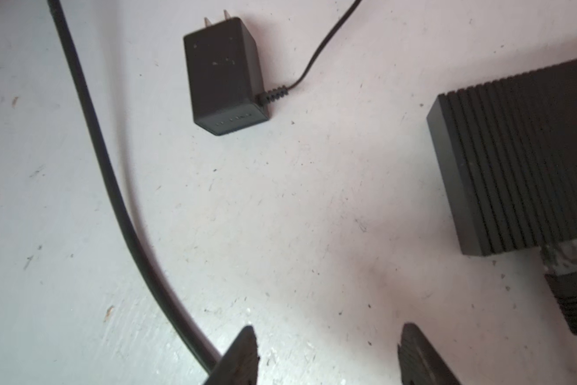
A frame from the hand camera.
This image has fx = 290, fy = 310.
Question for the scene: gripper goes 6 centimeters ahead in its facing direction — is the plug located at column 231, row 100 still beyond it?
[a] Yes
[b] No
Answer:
a
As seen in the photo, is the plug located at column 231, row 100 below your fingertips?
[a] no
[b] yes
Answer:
a
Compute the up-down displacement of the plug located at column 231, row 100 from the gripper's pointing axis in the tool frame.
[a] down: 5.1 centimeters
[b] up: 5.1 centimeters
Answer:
b
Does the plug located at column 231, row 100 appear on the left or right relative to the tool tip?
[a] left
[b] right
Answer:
a
